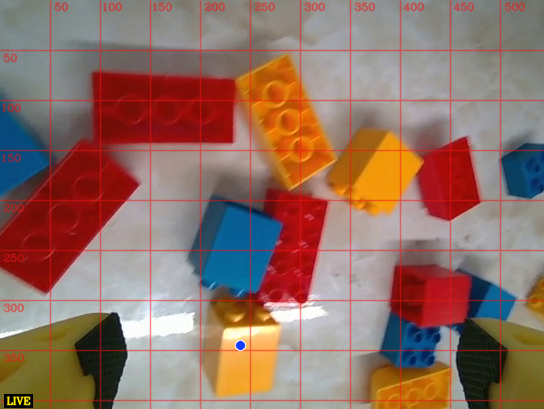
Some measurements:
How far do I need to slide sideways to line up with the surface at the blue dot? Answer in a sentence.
The lateral move that lines the hand up with the surface at the blue dot is 2.6 cm to the left.
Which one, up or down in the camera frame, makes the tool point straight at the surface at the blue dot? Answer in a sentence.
Pointing the TCP at the surface at the blue dot means moving it in the image down.
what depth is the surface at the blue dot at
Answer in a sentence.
The surface at the blue dot has a depth from the camera of 21.6 cm.
